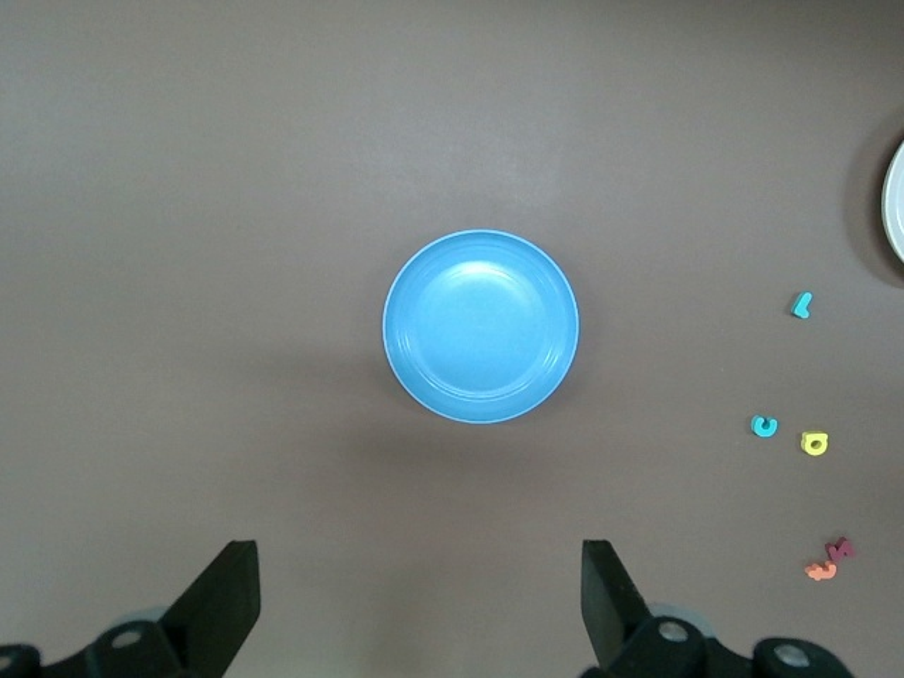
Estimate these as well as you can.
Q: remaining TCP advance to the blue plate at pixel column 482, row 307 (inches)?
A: Around 16 in forward.
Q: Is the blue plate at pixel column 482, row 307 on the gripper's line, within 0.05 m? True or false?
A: false
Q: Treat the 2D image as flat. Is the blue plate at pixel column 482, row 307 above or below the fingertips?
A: The blue plate at pixel column 482, row 307 appears above the fingertips in the 2D image.
